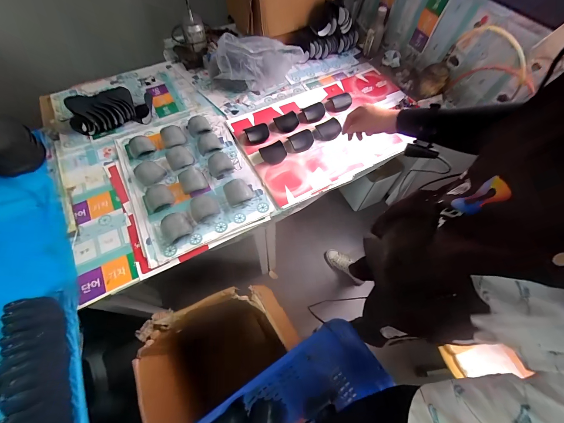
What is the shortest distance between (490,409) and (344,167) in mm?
760

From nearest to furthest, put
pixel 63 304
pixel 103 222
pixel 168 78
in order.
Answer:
pixel 63 304
pixel 103 222
pixel 168 78

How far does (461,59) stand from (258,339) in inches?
61.06

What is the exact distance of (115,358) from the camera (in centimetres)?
120.5

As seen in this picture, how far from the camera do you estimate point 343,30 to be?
1.264 metres

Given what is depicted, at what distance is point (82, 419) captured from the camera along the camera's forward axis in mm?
575

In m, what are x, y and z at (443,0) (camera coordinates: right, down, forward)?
(0.698, -0.910, 1.053)

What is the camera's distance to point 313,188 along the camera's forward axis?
0.855 m

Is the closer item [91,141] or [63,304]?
[63,304]

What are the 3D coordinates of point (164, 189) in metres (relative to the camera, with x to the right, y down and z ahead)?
(-0.395, -0.074, 0.823)

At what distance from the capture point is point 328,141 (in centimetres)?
97.3

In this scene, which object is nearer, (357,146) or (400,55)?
(357,146)

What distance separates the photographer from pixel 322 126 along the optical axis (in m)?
1.003

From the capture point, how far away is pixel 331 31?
49.23 inches

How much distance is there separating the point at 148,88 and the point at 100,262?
0.857 metres

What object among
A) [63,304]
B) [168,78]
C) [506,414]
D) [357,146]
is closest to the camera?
[506,414]

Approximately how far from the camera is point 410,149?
566 millimetres

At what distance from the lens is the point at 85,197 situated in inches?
33.51

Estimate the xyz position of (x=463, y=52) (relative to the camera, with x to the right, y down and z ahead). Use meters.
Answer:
(0.751, -0.659, 1.012)

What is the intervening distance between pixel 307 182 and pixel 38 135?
112.6 cm

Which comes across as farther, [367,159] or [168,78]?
[168,78]

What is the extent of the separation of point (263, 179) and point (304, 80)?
25.05 inches

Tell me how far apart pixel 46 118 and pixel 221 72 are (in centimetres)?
86.6
